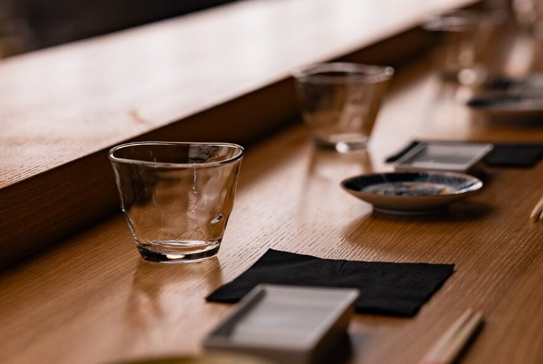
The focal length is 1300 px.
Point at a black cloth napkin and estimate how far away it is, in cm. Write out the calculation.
Location: (345, 273)
Opposite edges: (213, 292), (441, 284)
Size in pixels = sqrt((441 - 213)^2 + (292 - 284)^2) = 228 px
Actual size ≈ 14.5 cm
Depth = focal length * actual size / size in pixels = 1300 * 14.5 / 228 = 82.7 cm
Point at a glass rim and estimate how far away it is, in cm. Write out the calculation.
Location: (175, 165)
Opposite edges: (107, 155), (244, 153)
Size in pixels = sqrt((244 - 107)^2 + (155 - 153)^2) = 137 px
Actual size ≈ 9.0 cm
Depth = focal length * actual size / size in pixels = 1300 * 9.0 / 137 = 85.4 cm
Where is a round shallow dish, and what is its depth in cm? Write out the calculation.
Location: (411, 190)
Opposite edges: (345, 189), (482, 186)
Size in pixels = sqrt((482 - 345)^2 + (189 - 186)^2) = 137 px
Actual size ≈ 10.5 cm
Depth = focal length * actual size / size in pixels = 1300 * 10.5 / 137 = 99.6 cm
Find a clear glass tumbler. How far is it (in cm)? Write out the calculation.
Location: (176, 196)
Opposite edges: (154, 142), (202, 259)
Size in pixels = sqrt((202 - 154)^2 + (259 - 142)^2) = 126 px
Actual size ≈ 8.3 cm
Depth = focal length * actual size / size in pixels = 1300 * 8.3 / 126 = 85.6 cm
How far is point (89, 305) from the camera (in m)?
0.809
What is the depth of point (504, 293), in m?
0.808
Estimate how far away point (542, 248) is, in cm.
89.2
